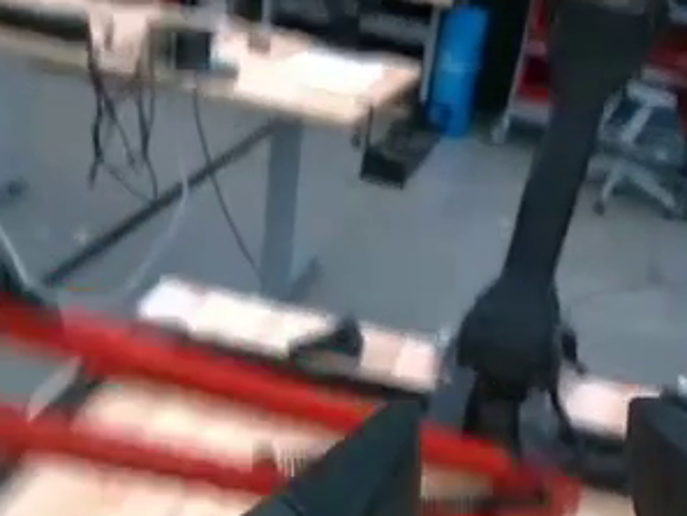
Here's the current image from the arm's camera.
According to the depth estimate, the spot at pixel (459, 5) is 4.1 m from the camera.
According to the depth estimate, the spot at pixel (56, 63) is 2.0 m from the camera.
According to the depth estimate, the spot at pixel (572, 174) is 0.6 m from the camera.
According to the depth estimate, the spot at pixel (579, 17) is 0.6 m from the camera.
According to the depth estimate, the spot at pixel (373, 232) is 3.1 m from the camera.
